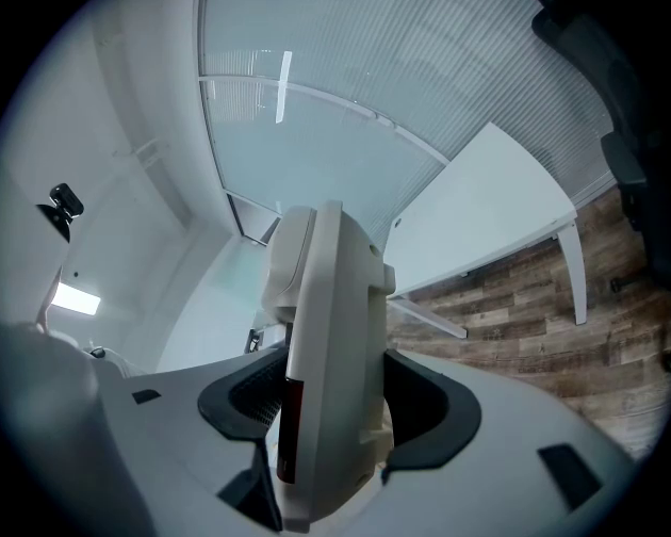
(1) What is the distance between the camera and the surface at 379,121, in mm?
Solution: 581 mm.
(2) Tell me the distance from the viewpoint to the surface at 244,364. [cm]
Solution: 6.7 cm.
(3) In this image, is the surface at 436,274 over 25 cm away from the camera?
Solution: Yes.
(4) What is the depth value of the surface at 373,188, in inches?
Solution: 35.6 in.
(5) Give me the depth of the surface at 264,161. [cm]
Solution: 97.4 cm.
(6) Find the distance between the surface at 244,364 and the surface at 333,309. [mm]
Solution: 54 mm.
